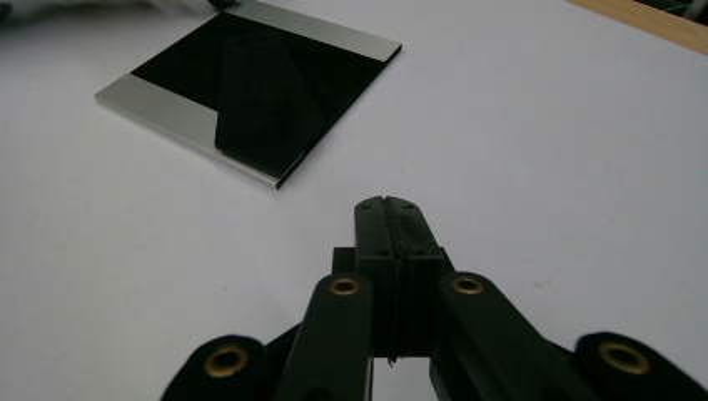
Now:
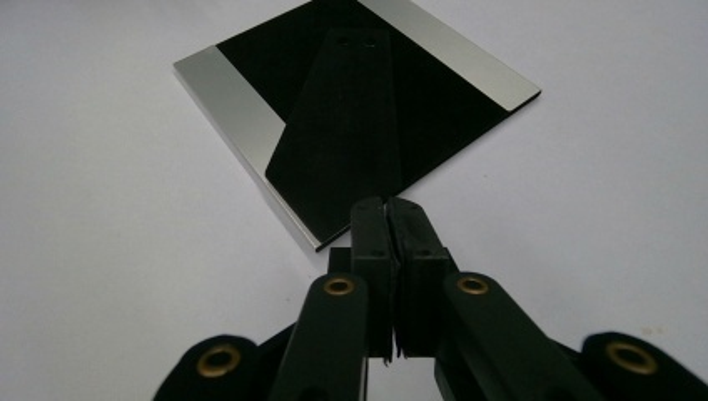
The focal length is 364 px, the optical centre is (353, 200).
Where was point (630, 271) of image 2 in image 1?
[528, 240]
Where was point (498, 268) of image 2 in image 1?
hidden
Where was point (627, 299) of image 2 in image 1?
[525, 263]
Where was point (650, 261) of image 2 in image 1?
[544, 230]
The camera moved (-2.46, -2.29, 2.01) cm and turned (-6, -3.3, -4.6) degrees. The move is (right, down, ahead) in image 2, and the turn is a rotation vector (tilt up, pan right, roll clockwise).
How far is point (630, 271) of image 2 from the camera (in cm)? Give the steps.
Same point in image 1: (528, 240)
Lens distortion: small
Corrected for the turn = (528, 240) rotated by (6, 3.3, 4.6) degrees = (551, 217)
Parallax in x = 551 - 630 = -79 px
Pixels from centre = 551 - 353 = 198 px
Depth = (focal length * move right - pixels from centre * move ahead) / parallax = (364 * (-2.46) - 198 * 2.01) / (-79) = (-895.44 - 397.98) / (-79) = -1293.42 / (-79) = 16.4 cm
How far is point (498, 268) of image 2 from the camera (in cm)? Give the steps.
Same point in image 1: hidden, so can't triangulate
Estimated depth ~ 16.1 cm
